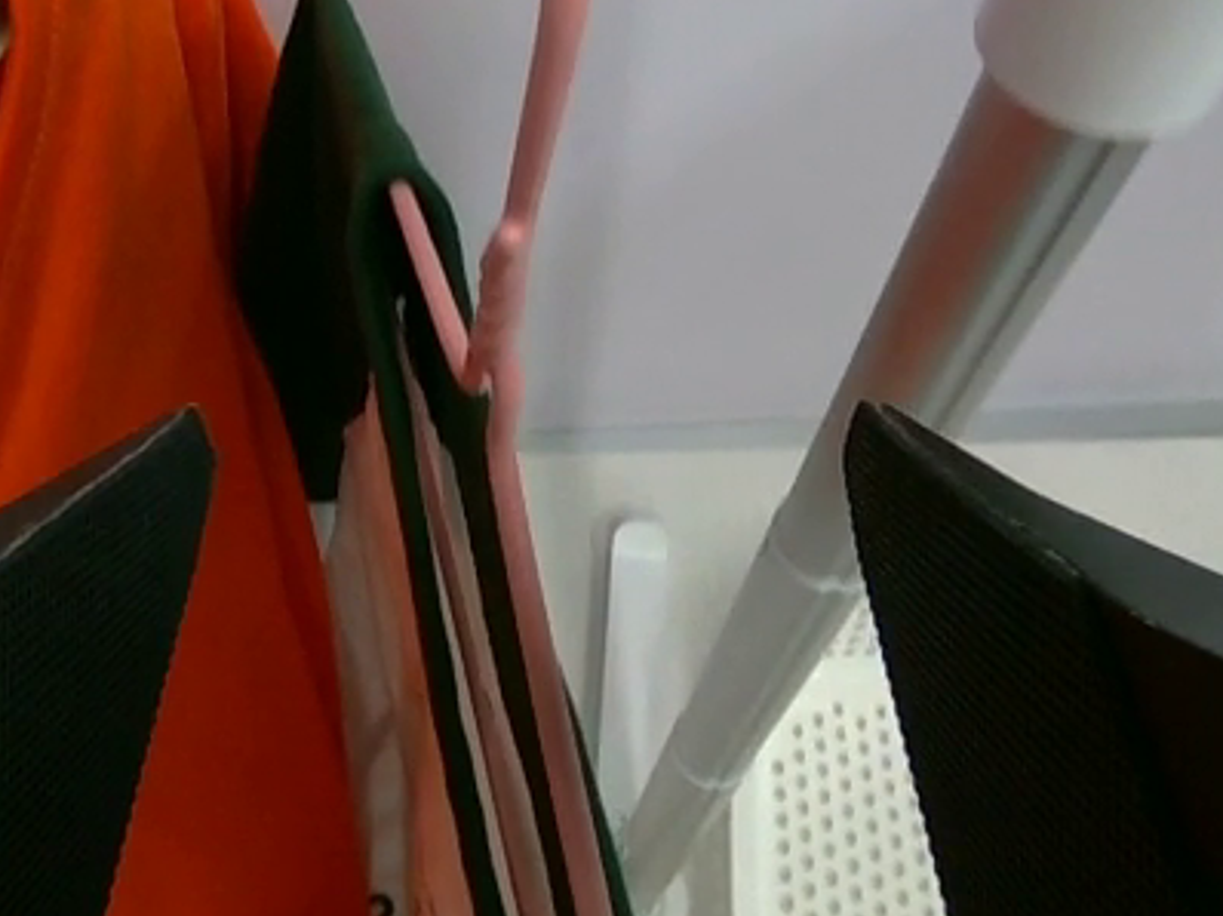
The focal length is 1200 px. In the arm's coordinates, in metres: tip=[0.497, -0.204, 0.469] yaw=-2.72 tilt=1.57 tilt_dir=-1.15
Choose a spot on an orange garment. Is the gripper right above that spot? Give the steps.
Orange garment: pixel (90, 324)
Spot straight below the gripper: (491, 726)
Error right in the image ≈ -0.097 m
Error up in the image ≈ 0.092 m
Image right, in the arm's axes = (cos(yaw), sin(yaw)) = (cos(-2.72), sin(-2.72)) = (-0.912, -0.409)
Image up, in the arm's axes = (-sin(yaw), cos(yaw)) = (0.409, -0.912)
Move = error right * image right + error up * image up = -0.097 * (-0.912, -0.409) + 0.092 * (0.409, -0.912) = (0.126, -0.044) m
Goal = tip + move = (0.497, -0.204) + (0.126, -0.044) = (0.623, -0.248) m
Length of the move = sqrt(0.126^2 + (-0.044)^2) = 0.133 m
Lined up (within 0.02 m)? 0.133 >= 0.02, so no
